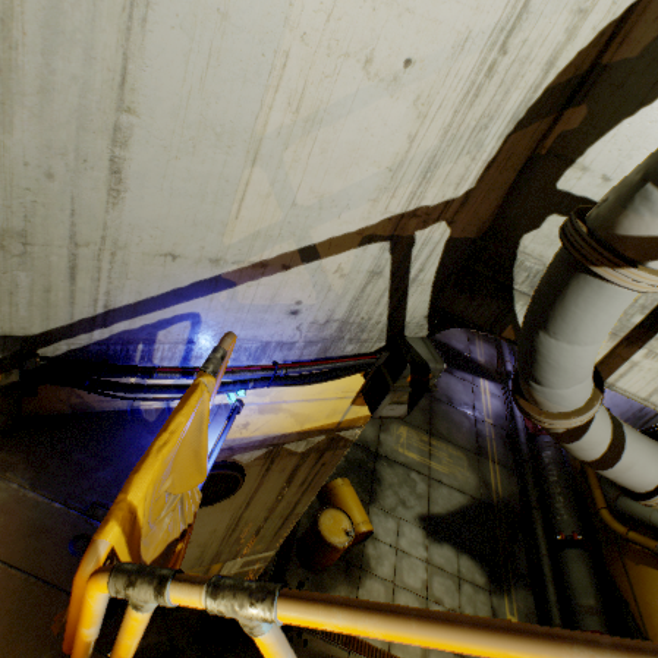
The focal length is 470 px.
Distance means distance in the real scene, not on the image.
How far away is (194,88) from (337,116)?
0.83 m

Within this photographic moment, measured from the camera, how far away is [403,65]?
255cm

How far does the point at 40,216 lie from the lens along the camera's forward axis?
239cm

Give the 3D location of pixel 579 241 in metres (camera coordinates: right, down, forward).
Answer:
(1.41, -0.51, 2.71)

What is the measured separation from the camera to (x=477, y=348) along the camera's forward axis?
18.2 meters

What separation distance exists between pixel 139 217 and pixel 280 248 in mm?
955

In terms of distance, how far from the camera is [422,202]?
3376mm

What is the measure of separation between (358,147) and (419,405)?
40.9ft

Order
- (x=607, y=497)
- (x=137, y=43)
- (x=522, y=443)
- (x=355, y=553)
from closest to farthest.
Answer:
(x=137, y=43), (x=355, y=553), (x=607, y=497), (x=522, y=443)

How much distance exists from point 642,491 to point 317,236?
365 centimetres

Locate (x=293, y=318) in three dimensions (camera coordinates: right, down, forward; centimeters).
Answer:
(-29, -10, 378)

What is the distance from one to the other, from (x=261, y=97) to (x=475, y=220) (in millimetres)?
2056

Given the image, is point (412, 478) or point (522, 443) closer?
point (412, 478)

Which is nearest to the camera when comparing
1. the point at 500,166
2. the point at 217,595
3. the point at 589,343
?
the point at 217,595

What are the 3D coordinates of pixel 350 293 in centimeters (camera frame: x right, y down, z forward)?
(17, -30, 381)

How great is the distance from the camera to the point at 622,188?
8.53ft

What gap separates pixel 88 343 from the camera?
317cm

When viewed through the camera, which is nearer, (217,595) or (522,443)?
(217,595)

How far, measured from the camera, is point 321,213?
310 cm

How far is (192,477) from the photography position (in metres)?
3.00

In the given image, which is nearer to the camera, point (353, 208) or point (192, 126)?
point (192, 126)

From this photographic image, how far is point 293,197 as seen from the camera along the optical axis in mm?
2920

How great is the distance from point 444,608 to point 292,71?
10953mm
